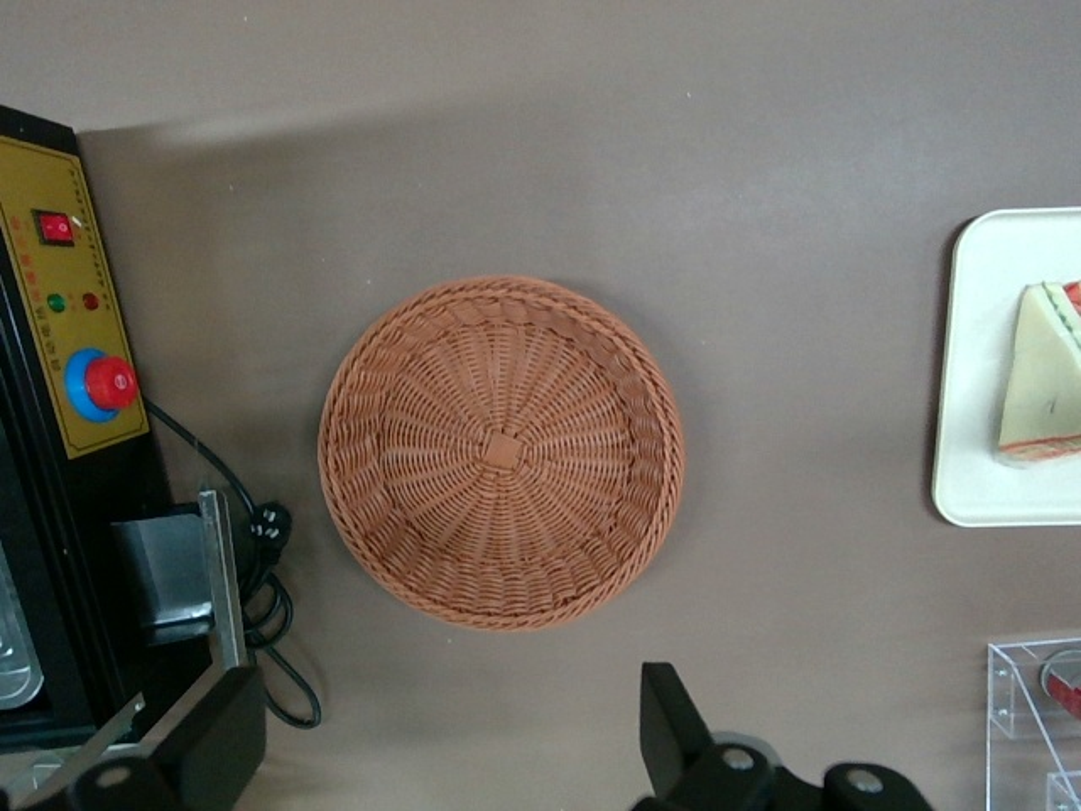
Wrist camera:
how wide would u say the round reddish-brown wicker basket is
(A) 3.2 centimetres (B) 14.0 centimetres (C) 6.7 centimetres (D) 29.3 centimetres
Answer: D
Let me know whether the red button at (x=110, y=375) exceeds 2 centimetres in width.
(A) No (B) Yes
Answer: B
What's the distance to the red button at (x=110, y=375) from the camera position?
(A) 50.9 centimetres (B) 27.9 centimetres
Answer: A
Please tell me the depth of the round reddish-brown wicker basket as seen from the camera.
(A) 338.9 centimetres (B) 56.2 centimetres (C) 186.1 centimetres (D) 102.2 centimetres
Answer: B
